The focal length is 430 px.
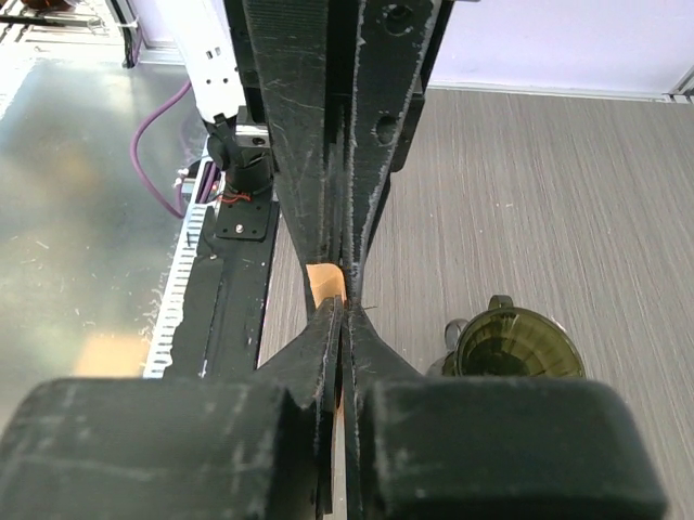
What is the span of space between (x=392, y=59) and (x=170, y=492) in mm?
123

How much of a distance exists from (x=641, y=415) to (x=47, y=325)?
71.4 centimetres

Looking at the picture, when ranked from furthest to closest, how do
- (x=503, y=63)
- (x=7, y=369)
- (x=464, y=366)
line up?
(x=503, y=63), (x=7, y=369), (x=464, y=366)

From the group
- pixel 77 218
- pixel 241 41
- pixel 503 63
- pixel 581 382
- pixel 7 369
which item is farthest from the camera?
pixel 503 63

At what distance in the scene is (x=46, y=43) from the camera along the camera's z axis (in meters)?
0.76

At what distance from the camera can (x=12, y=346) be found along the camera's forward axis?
50.2cm

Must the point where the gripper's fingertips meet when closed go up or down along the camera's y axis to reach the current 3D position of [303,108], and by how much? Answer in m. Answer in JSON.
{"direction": "up", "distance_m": 0.065}

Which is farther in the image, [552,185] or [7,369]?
[552,185]

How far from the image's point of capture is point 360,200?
0.15 m

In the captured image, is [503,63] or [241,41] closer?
[241,41]

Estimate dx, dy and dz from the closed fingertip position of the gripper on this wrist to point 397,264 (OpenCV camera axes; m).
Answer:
(0.068, -0.011, 0.420)

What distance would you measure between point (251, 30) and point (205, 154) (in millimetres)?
573

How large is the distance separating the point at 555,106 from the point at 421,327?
0.48 meters

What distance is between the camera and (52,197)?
604 millimetres

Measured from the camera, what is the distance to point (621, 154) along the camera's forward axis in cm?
67.6

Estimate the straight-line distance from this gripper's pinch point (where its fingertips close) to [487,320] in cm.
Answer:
25.1

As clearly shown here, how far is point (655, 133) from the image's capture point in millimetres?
701

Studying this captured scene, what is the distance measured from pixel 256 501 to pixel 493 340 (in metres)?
0.38

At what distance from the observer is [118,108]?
0.69 meters

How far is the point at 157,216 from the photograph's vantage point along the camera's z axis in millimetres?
593

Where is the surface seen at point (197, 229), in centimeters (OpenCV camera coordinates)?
(-20.8, -4.2, 58.5)

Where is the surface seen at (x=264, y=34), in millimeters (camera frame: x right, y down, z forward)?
(-24, -63, 117)

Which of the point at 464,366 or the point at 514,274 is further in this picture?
the point at 514,274

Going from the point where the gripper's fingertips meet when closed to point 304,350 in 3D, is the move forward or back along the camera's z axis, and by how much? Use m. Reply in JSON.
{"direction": "back", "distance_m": 0.053}

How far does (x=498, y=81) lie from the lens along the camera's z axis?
802 millimetres

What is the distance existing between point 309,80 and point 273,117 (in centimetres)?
1.6

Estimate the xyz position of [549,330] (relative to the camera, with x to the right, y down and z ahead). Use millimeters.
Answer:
(170, 60, 357)
